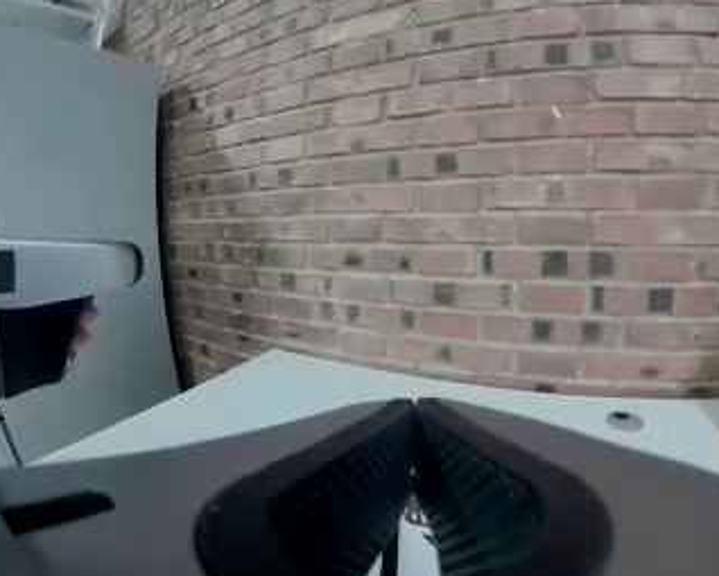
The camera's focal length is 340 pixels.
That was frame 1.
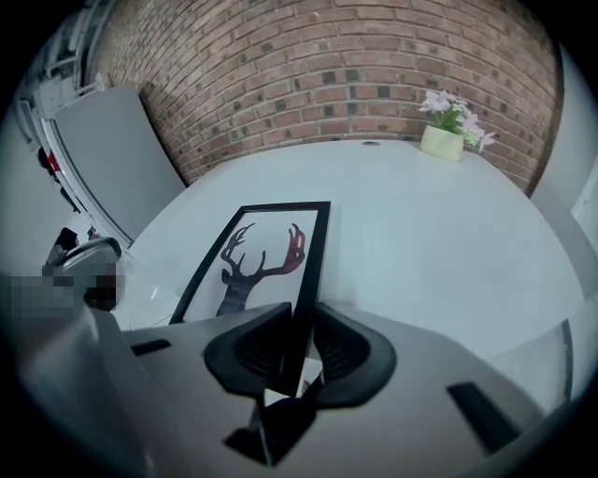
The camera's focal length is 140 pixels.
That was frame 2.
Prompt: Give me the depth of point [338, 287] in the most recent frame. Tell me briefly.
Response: 12.6 centimeters.

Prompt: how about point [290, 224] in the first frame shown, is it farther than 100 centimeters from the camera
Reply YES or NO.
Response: NO

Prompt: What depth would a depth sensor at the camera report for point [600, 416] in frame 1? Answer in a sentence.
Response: Its depth is about 43.5 centimeters.

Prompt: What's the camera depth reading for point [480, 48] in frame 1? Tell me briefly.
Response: Maybe 45.9 centimeters.

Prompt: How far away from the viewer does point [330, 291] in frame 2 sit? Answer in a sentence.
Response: The camera is 12.4 centimeters from point [330, 291] in frame 2.

